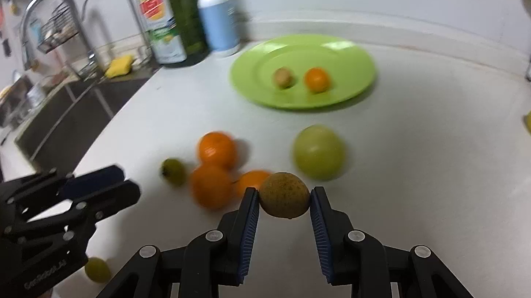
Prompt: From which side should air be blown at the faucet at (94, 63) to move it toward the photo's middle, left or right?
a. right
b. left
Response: b

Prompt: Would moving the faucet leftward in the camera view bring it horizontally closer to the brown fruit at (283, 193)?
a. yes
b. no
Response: b

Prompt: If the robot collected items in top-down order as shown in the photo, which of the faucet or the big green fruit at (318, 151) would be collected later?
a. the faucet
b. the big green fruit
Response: b

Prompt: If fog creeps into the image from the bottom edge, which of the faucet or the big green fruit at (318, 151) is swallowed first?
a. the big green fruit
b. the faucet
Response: a

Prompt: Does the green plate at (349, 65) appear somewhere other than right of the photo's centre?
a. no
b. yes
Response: a

